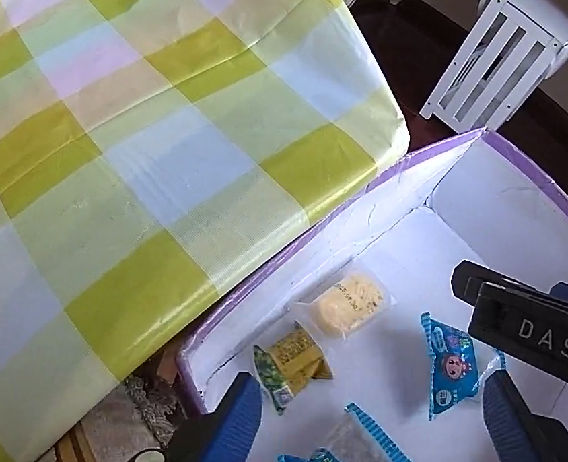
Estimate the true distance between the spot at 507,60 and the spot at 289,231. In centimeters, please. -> That's roughly 102.8 centimeters.
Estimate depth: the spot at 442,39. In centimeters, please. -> The spot at 442,39 sits about 157.3 centimeters away.
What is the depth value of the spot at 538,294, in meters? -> 0.115 meters.
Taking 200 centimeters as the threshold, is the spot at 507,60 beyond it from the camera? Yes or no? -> no
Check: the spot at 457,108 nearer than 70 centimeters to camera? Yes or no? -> no
